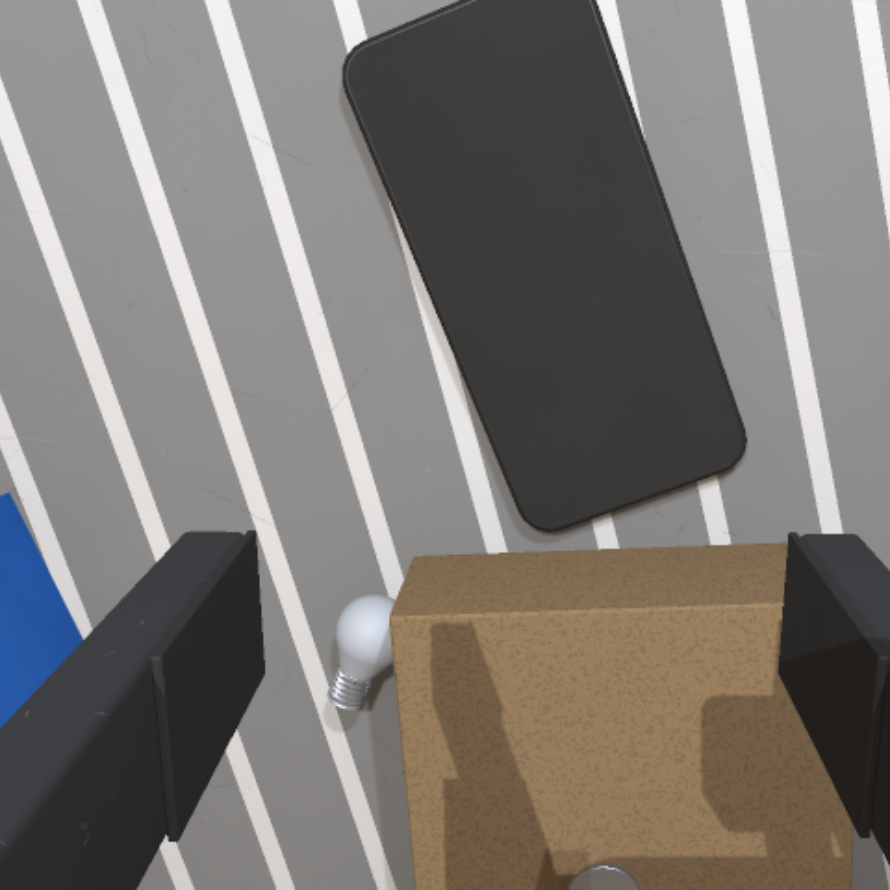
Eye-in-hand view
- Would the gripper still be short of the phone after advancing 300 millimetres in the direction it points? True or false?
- False.
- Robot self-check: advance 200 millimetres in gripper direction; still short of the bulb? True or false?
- False.
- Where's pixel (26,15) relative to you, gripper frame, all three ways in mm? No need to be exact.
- 140 millimetres to the left, 103 millimetres up, 178 millimetres forward.
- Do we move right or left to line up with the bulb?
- Left.
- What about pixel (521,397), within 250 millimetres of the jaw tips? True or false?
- True.
